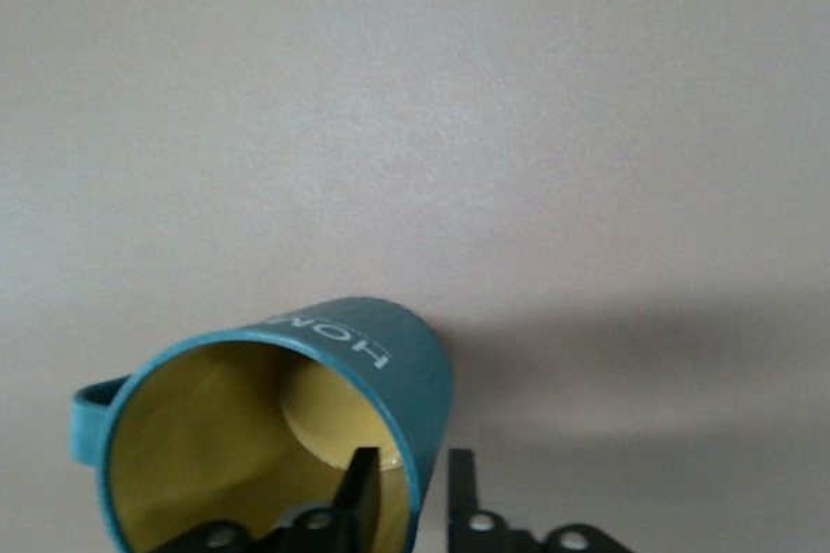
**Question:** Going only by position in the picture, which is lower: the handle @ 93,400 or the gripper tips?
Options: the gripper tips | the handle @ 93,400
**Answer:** the gripper tips

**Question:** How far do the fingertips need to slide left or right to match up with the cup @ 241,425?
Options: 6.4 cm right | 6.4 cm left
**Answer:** 6.4 cm left

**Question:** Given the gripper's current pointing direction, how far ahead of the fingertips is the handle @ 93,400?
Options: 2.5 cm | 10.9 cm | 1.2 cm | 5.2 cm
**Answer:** 1.2 cm

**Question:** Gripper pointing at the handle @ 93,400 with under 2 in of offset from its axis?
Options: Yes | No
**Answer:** No

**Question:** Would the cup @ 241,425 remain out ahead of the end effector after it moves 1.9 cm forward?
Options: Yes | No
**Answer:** Yes

